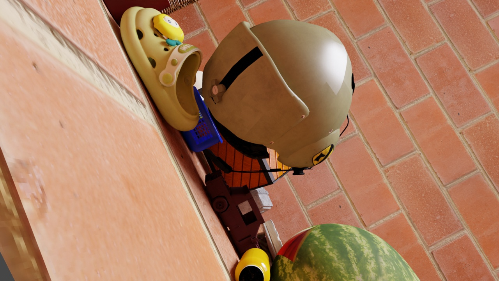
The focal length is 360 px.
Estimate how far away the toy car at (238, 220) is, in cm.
58.5
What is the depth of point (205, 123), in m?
0.631
